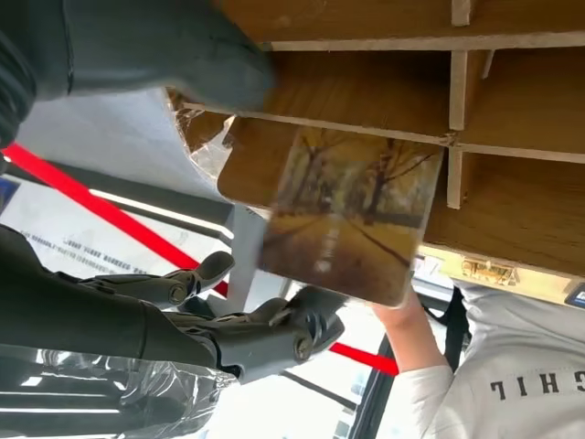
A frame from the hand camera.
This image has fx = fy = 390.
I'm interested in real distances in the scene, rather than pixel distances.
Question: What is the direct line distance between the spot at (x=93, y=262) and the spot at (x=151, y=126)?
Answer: Approximately 168 cm.

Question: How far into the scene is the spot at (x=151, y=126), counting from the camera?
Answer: Approximately 249 cm.

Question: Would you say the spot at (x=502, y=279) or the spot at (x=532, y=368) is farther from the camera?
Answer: The spot at (x=532, y=368).

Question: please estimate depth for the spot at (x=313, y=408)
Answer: Approximately 327 cm.

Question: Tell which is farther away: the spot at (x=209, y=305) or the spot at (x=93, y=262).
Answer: The spot at (x=93, y=262).

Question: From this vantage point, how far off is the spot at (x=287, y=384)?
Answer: Approximately 343 cm.

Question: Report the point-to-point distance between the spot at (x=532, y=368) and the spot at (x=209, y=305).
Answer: Approximately 91 cm.

